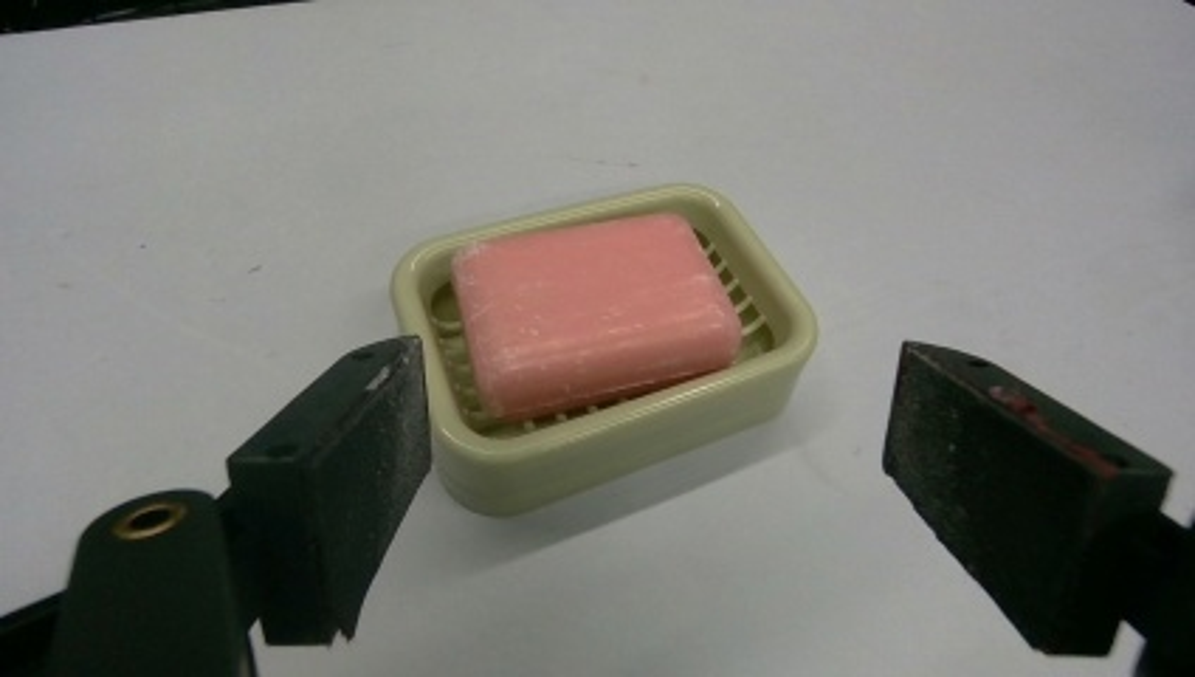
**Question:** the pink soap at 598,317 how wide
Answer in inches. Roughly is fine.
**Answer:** 2 inches or so.

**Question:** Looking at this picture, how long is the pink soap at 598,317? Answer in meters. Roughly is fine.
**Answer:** Best guess, 0.07 meters.

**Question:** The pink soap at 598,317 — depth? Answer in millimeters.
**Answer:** Close to 168 millimeters.

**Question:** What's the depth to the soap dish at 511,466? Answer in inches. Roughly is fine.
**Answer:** Roughly 6 inches.

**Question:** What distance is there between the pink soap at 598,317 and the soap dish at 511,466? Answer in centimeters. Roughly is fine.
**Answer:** Approximately 5 centimeters.

